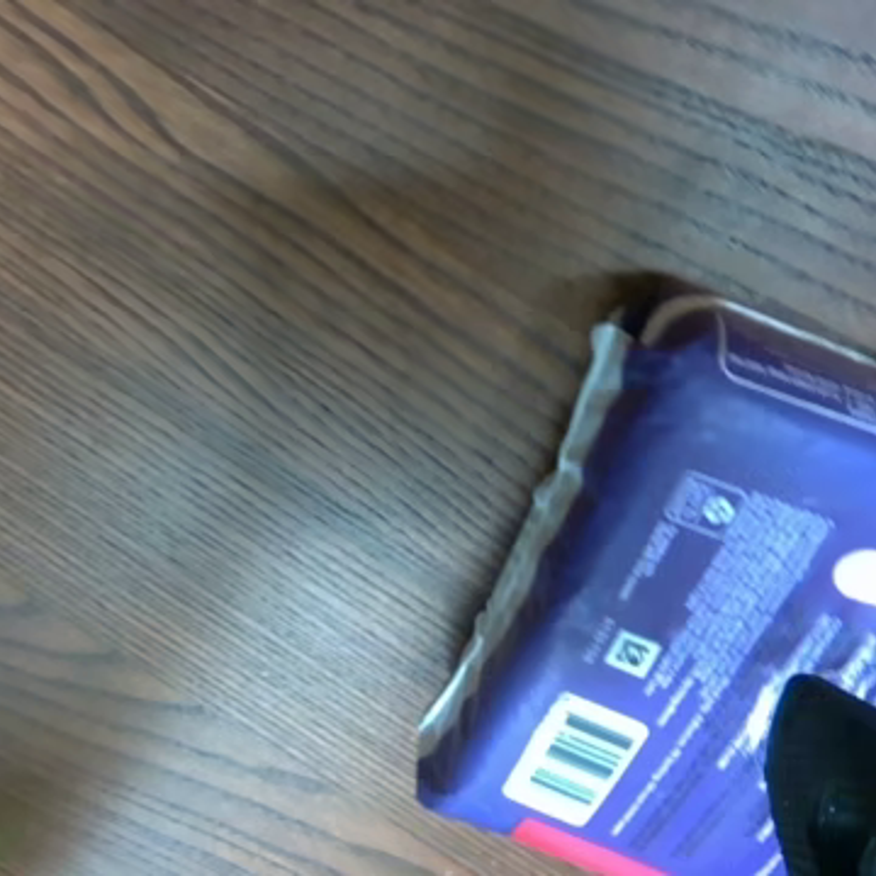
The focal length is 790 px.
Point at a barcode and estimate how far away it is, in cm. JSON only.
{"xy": [587, 740], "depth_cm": 16.2}
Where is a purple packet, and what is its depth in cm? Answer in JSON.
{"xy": [804, 514], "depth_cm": 13.7}
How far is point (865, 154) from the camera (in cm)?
16.4
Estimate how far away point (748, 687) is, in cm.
15.0
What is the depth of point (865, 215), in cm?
16.8
